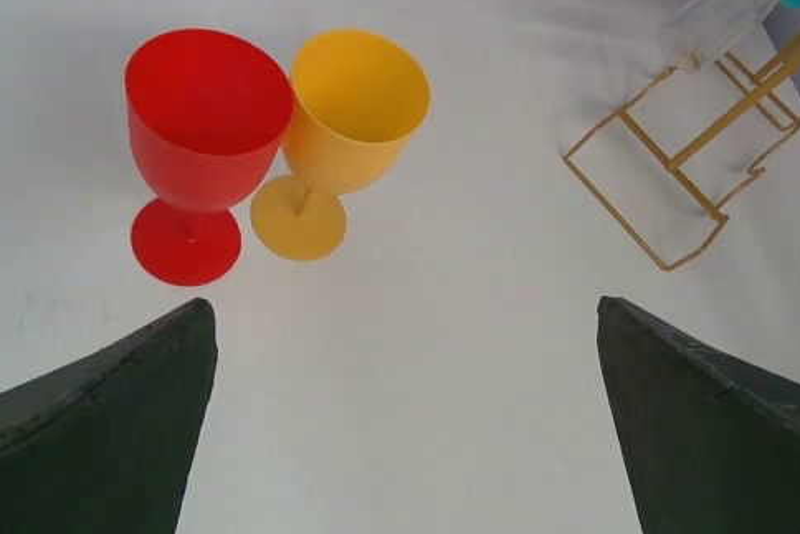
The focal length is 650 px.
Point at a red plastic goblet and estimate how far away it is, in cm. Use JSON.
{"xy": [209, 101], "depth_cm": 37.1}
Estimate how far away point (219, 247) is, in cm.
46.4
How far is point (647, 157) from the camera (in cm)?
68.8
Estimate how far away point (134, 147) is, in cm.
33.3
